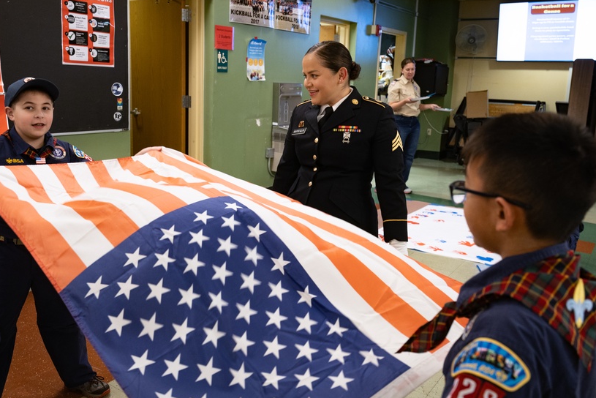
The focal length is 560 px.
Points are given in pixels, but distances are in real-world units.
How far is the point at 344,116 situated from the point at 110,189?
963 mm

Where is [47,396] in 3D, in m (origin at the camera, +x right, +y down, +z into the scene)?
(-1.09, 0.86, 2.42)

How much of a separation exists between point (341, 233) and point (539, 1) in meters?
8.49

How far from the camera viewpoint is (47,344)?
2.30 m

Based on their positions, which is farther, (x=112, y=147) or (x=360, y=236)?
(x=112, y=147)

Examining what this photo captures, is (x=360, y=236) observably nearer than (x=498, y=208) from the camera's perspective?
No

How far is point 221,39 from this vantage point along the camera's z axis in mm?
5396

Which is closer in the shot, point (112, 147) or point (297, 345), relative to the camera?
point (297, 345)

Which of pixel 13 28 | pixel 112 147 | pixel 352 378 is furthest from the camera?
pixel 112 147

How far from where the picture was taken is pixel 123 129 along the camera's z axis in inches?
175

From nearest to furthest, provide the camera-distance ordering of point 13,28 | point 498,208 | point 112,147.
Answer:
point 498,208, point 13,28, point 112,147

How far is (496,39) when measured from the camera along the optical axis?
9.74 m

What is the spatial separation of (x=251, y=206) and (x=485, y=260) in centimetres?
317

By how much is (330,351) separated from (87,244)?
82 cm

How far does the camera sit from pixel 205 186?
217 cm

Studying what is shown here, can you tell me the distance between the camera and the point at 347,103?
230 centimetres

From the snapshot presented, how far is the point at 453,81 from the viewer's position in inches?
404

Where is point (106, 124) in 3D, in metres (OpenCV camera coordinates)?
(-1.48, -0.57, 4.29)

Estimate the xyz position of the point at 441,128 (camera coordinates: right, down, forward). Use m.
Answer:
(2.62, -1.29, 10.18)

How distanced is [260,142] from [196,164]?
12.2ft

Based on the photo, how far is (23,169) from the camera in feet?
6.89

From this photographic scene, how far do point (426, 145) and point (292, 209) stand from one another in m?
8.64

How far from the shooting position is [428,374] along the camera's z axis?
4.74ft
